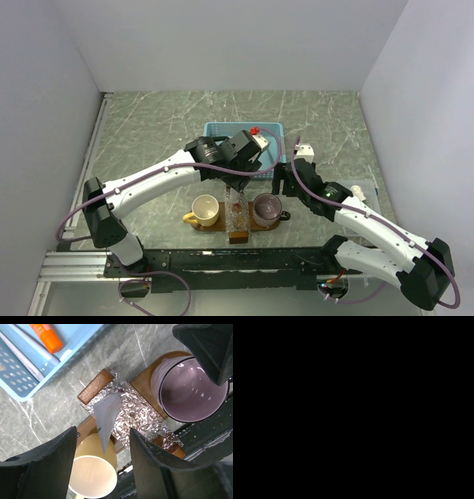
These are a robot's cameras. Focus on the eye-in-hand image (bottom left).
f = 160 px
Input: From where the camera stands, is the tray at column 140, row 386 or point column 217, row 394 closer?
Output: point column 217, row 394
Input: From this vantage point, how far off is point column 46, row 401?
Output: 33.5 cm
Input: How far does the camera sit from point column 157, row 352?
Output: 30.0 cm
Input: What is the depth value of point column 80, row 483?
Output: 25.8 cm
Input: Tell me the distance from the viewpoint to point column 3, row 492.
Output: 5.0 cm
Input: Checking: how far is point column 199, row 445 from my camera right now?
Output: 35.7 cm
